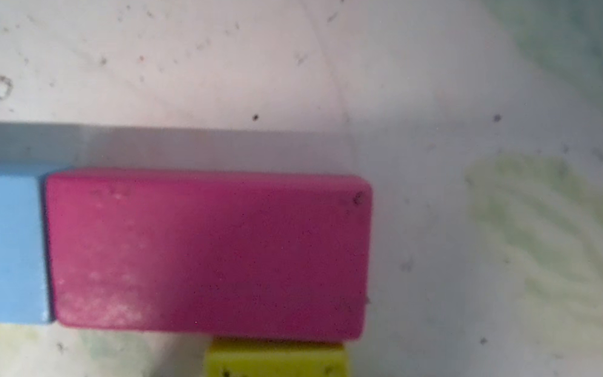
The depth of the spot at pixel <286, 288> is 8 centimetres.
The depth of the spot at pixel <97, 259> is 7 centimetres.
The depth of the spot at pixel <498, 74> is 9 centimetres.
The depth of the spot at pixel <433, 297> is 9 centimetres.
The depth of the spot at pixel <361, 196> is 7 centimetres.
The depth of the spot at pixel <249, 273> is 7 centimetres.
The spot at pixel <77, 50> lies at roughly 8 centimetres from the camera.
